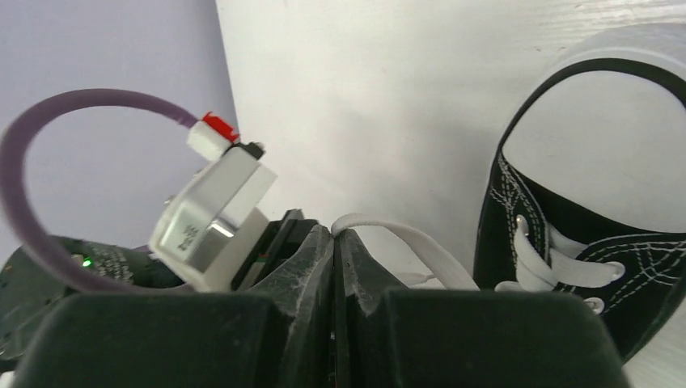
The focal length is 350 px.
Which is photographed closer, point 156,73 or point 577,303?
point 577,303

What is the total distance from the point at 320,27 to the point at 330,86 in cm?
5.3

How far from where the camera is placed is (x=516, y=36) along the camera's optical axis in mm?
169

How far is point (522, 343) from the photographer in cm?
3.1

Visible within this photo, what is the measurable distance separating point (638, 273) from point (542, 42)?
0.106 metres

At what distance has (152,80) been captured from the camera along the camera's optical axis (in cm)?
58.6

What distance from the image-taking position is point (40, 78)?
1.677 ft

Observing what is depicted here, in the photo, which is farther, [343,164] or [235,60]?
[235,60]

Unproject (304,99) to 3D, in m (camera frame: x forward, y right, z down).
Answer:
(0.379, -0.039, -0.102)

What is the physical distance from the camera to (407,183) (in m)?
0.269

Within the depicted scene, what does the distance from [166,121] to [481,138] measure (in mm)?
576

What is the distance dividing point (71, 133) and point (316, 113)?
1.459 ft

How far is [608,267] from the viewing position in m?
0.122

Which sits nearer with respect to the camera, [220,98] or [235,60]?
[235,60]

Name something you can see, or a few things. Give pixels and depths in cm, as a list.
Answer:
- shoe (582,234): 12.7 cm

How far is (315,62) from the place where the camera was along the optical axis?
339mm

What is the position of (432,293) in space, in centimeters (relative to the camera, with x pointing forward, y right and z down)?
(3.4, 0.9, 1.0)

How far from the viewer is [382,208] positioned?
30.6cm
